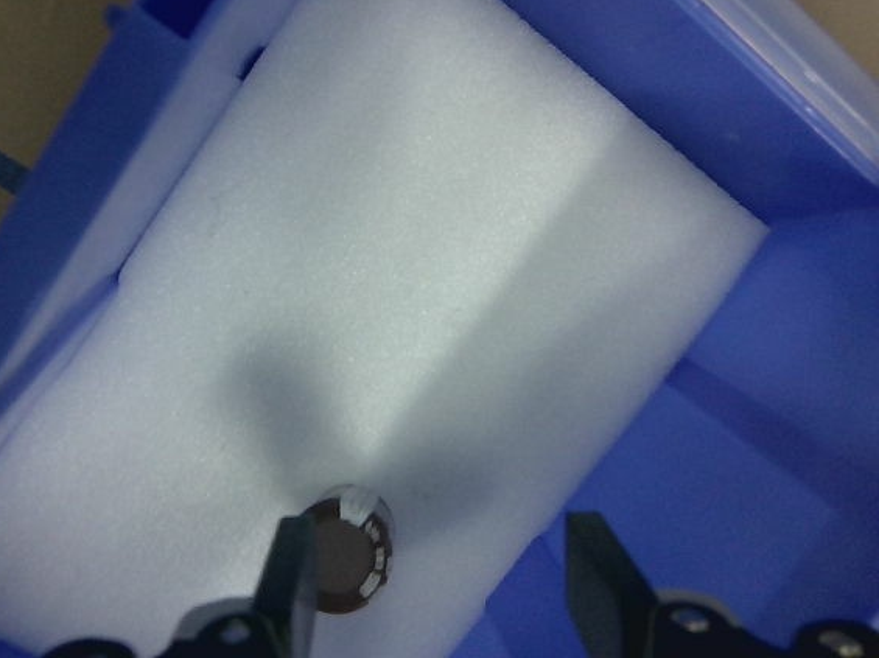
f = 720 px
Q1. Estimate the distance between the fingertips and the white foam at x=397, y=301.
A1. About 98 millimetres

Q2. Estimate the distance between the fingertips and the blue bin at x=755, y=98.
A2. About 146 millimetres

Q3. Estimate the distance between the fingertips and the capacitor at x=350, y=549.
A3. About 30 millimetres

